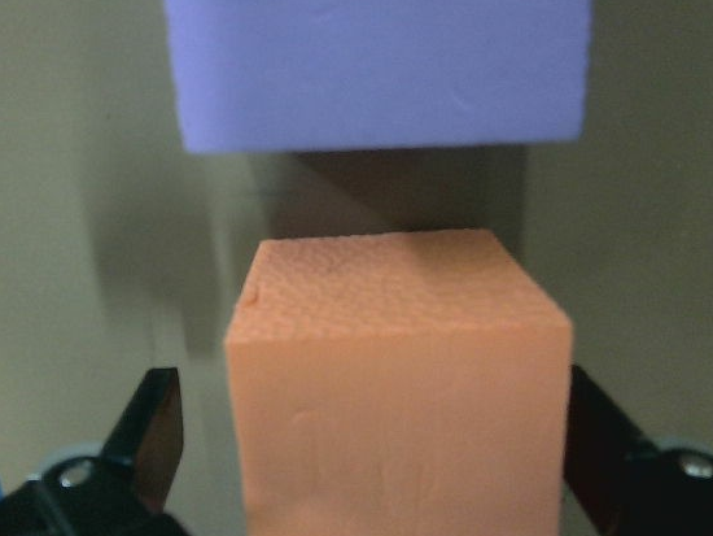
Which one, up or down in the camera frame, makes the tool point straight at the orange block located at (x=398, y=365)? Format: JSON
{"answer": "up"}

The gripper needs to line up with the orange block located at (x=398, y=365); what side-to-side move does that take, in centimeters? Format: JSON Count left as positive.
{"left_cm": -0.3}

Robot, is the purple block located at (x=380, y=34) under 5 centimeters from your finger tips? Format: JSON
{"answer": false}

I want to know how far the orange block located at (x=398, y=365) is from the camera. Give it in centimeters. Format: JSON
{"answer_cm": 10.5}

